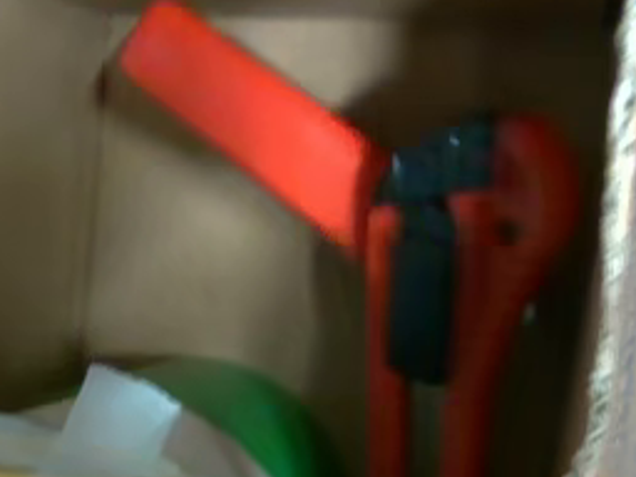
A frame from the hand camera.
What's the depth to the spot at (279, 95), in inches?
Approximately 6.5 inches

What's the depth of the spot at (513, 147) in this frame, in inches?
Approximately 5.8 inches

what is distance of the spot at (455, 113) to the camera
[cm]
Approximately 19.5 centimeters

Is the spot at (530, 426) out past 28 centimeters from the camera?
Nope

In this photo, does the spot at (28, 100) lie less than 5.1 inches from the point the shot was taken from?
Nope

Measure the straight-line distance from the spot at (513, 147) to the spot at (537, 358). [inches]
Approximately 2.0 inches

